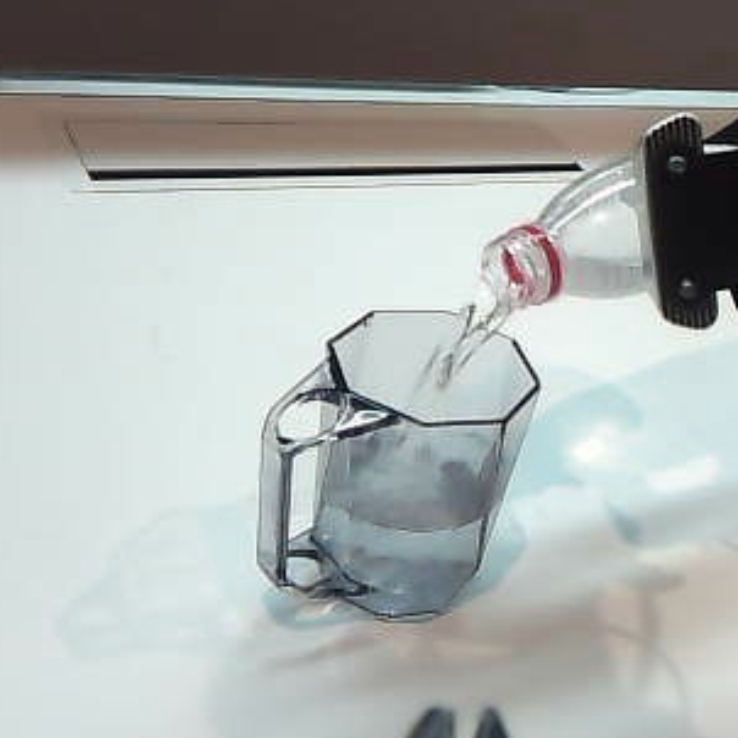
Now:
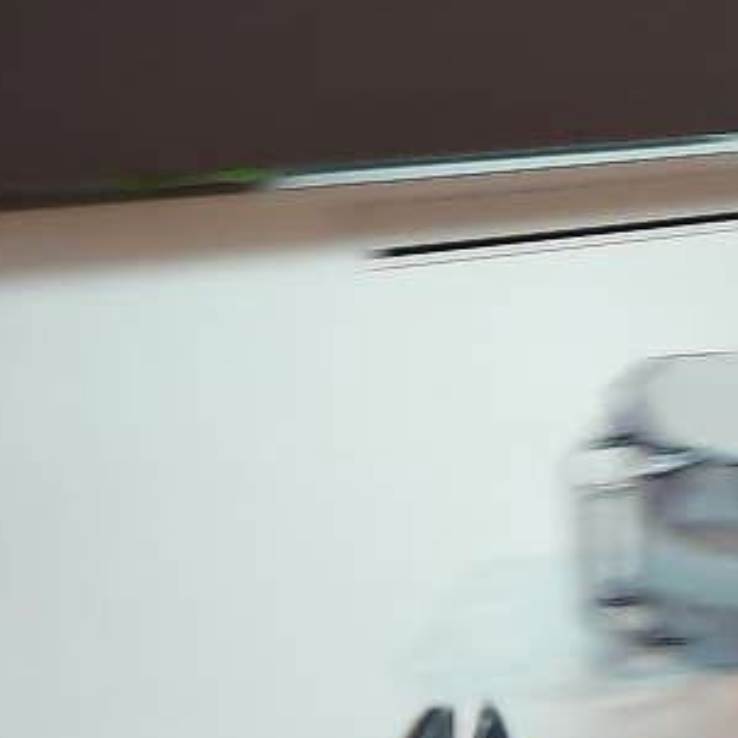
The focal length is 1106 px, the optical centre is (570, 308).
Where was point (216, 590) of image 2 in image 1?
out of view
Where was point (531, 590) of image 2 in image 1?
[215, 538]
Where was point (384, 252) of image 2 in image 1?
[97, 175]
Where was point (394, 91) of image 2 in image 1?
[118, 1]
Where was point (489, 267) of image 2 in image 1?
[211, 201]
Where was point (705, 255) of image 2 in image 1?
[435, 207]
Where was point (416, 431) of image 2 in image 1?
[109, 370]
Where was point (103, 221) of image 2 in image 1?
out of view
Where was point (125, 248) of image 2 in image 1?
out of view
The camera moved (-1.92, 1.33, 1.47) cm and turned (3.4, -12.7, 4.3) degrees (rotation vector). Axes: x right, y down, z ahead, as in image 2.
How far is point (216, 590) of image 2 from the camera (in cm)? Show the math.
Match in image 1: out of view, so can't triangulate
Depth by eye ≈ 46.4 cm
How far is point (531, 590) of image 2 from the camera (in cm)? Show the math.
Match in image 1: (215, 538)
Lens distortion: small
With the camera's turn undone = (215, 538) rotated by (-3.4, 12.7, -4.3) degrees = (488, 612)
Disparity in x = 488 − 531 = -43 px
Pixels from centre = 488 − 570 = -82 px
Depth = (focal length × move right − pixels from centre × move ahead) ÷ disparity = (1106 × (-1.92) − (-82) × 1.47) ÷ (-43) = (-2123.52 − (-120.54)) ÷ (-43) = -2002.98 ÷ (-43) = 46.6 cm
